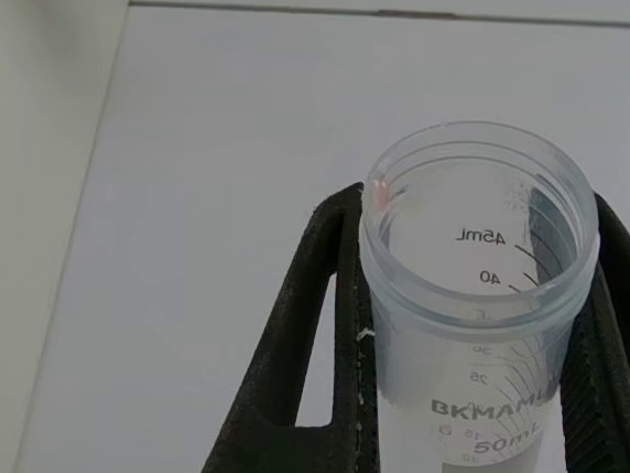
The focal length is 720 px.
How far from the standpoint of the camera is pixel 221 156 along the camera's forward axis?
40.0 centimetres

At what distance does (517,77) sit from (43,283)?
0.884 ft

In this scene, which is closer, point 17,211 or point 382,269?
point 382,269

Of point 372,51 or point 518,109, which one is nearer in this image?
point 518,109

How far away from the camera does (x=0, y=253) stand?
0.346 meters

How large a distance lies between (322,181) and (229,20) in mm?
117

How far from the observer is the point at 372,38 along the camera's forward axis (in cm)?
40.4

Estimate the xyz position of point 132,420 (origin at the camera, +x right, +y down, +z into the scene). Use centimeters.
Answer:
(-8.9, 9.1, 36.7)

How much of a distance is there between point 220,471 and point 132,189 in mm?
316

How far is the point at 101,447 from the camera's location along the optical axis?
0.366m

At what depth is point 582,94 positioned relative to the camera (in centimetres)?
37.0

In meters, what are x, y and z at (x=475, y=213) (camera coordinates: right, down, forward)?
(0.036, -0.005, 0.158)

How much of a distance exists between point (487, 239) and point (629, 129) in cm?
24.5

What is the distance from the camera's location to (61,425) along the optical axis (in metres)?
0.373

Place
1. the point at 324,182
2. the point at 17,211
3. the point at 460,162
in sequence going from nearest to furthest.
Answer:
the point at 460,162 → the point at 17,211 → the point at 324,182

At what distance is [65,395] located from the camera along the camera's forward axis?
14.86 inches

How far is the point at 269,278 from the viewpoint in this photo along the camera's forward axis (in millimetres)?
375

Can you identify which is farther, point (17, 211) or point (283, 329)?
point (17, 211)

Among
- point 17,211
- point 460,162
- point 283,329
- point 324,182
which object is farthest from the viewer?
point 324,182

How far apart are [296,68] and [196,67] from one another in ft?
0.192

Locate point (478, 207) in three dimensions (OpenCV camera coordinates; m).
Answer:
(0.037, -0.006, 0.158)

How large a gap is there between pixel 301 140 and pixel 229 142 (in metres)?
0.040

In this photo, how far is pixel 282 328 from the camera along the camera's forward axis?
13.3 cm
